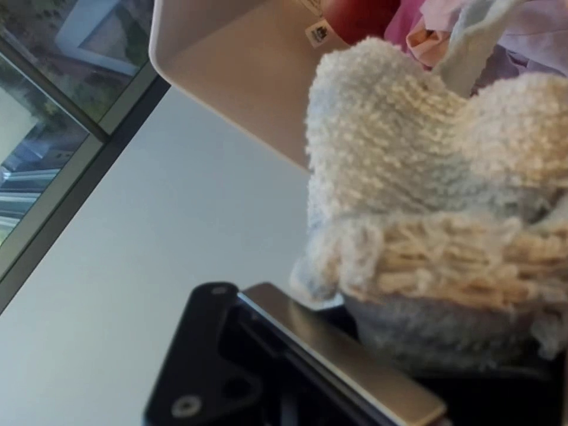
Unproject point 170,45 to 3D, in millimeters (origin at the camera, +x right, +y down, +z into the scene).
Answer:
(-87, -131, 348)

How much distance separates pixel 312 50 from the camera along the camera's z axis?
0.422m

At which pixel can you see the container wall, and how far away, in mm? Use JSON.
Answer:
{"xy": [238, 64], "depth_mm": 392}

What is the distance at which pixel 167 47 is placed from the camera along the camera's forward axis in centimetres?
34.7

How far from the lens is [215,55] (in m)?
0.383

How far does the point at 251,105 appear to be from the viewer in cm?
39.4

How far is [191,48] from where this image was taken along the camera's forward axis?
1.214 feet

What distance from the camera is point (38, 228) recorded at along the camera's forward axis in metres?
1.165

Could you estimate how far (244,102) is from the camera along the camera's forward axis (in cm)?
39.1

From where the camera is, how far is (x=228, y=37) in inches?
15.31

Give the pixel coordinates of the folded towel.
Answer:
(414, 136)
